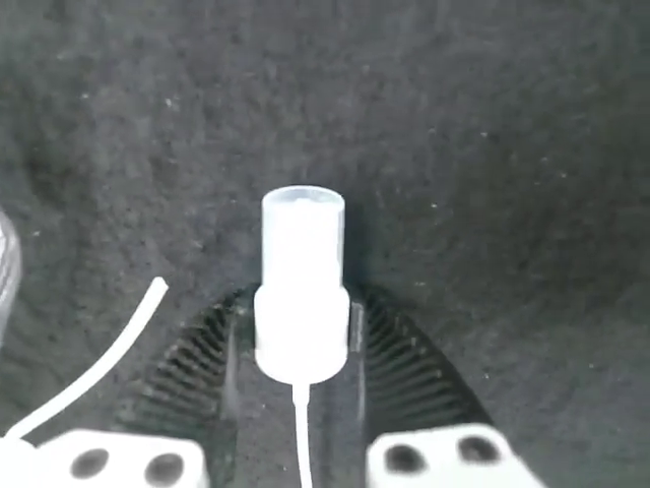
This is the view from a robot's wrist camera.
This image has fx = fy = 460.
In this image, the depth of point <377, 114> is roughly 10 centimetres.
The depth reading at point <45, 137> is 10 centimetres.
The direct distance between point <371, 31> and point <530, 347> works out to 9 centimetres.
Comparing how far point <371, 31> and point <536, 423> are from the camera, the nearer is point <371, 31>.
